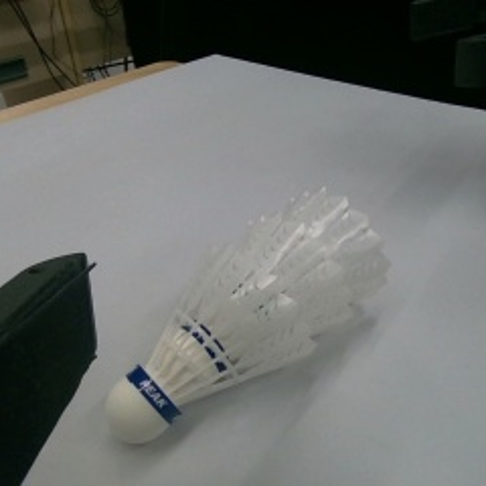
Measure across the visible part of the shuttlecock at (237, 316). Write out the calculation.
True size ≈ 13.1 cm
Edges: (105, 403), (371, 229)
Apparent size = √((371 - 105)² + (403 - 229)²) = 318 px
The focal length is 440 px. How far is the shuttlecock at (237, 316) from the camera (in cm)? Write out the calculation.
Distance = focal length × true size / apparent size = 440 × 13.1 / 318 = 18.1 cm
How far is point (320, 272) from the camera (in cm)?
18.1
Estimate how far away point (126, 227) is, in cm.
28.7
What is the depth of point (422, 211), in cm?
29.9
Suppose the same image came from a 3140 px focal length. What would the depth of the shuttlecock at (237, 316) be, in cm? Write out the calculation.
Distance = focal length × true size / apparent size = 3140 × 13.1 / 318 = 129.4 cm
